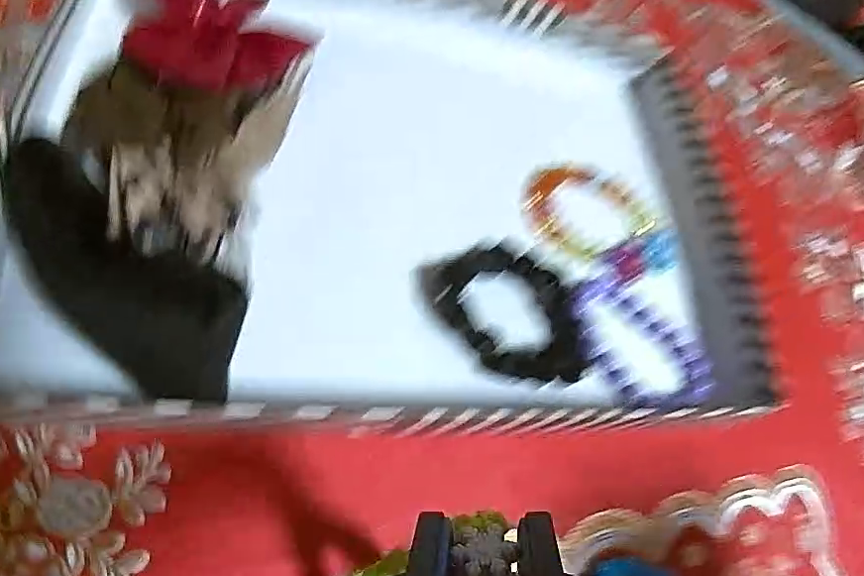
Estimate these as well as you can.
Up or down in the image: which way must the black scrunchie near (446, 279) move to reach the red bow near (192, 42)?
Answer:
Up
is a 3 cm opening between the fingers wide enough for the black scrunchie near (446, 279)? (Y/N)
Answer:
N
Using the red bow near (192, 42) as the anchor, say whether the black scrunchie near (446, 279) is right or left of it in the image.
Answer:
Right
